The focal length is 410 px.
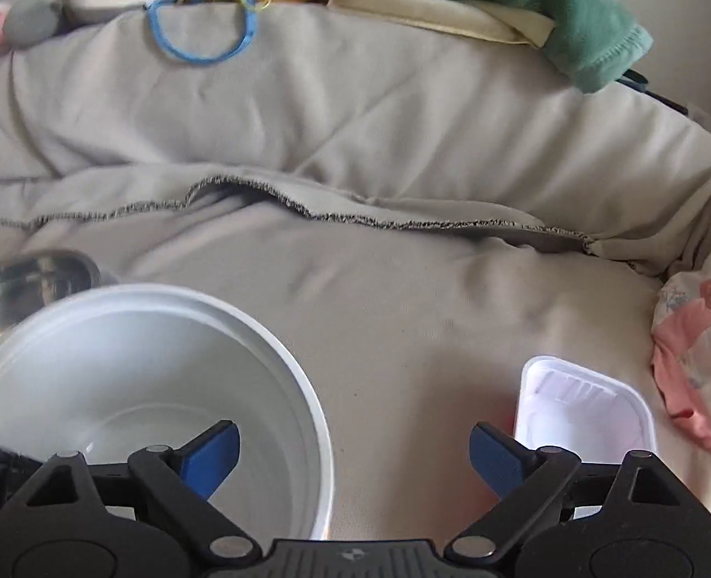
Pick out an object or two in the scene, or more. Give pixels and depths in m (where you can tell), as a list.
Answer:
- white rectangular plastic tray [585,410]: 0.277 m
- bed sheet [403,310]: 0.356 m
- rumpled grey blanket [348,123]: 0.511 m
- white bowl [138,376]

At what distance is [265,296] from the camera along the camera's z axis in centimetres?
35.1

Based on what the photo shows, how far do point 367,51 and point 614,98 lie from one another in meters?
0.35

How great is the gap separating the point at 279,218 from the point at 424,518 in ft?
1.20

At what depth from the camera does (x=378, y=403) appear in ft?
0.89

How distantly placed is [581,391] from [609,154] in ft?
1.33

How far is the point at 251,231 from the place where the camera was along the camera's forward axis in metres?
0.44

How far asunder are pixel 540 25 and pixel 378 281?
38.7cm

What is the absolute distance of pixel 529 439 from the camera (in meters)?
0.25

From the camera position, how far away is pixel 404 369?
0.980 ft

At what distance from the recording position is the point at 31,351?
0.12 metres

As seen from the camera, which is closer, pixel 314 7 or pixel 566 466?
pixel 566 466

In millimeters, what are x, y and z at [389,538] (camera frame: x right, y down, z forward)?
(19, 135, 194)

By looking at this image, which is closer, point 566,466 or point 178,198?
point 566,466

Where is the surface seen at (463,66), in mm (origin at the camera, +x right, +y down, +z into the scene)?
(140, -294, 469)

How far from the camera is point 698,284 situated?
41.7 centimetres

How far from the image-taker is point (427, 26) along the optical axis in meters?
0.44

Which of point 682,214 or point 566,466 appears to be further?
point 682,214
